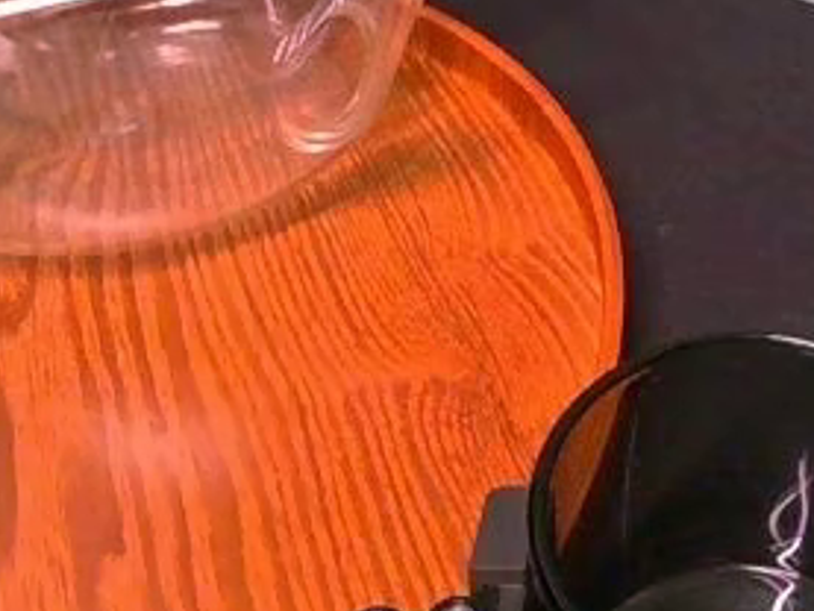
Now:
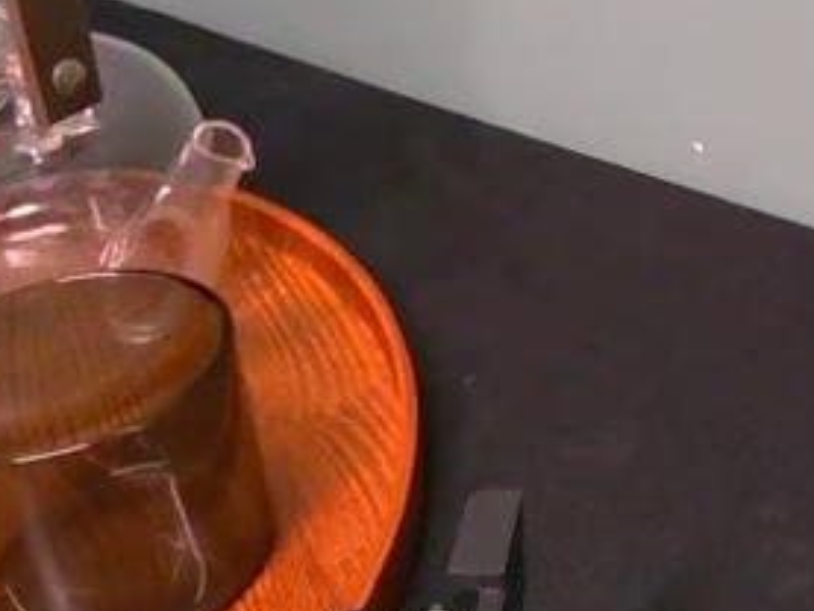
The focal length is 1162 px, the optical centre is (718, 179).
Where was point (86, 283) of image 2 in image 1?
[252, 82]
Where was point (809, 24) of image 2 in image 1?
out of view
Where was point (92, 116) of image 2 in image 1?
out of view
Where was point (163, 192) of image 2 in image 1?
out of view
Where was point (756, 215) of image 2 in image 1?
out of view
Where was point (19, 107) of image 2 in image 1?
out of view
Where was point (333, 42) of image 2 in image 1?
out of view
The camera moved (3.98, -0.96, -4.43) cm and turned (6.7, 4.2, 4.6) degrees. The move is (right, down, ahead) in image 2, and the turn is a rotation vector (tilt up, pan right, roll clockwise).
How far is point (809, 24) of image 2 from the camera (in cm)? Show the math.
Match in image 1: out of view, so can't triangulate
Depth ≈ 40.1 cm
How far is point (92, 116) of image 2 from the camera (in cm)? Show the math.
Match in image 1: out of view, so can't triangulate
Depth ≈ 29.9 cm
